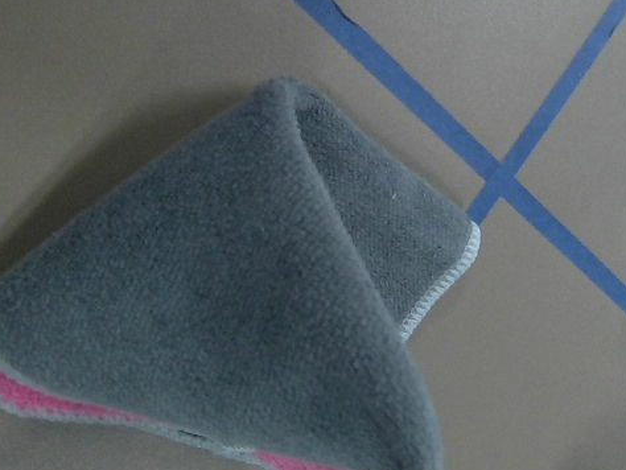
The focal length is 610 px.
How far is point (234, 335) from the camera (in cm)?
17.6
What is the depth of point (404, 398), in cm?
16.1
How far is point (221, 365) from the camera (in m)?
0.174
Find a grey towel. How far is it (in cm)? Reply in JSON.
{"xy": [231, 299], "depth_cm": 17.9}
